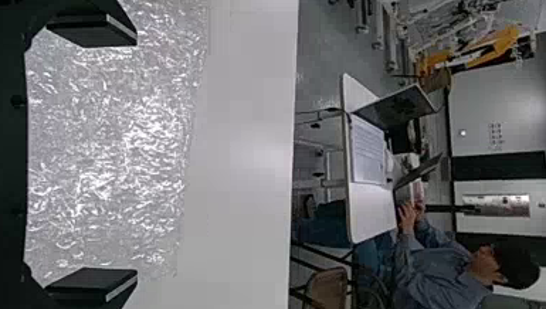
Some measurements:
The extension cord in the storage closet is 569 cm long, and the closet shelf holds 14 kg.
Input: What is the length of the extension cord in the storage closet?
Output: 569 cm
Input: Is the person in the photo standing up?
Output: No, the person is sitting down.
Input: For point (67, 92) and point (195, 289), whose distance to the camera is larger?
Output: That would be point (195, 289).
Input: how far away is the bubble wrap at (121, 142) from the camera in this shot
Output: Its depth is about 11.1 inches.
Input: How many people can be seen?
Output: There is one person in view.
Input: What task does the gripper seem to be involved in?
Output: It seems to be handling a sheet of shiny, crinkled clear plastic on a white surface.
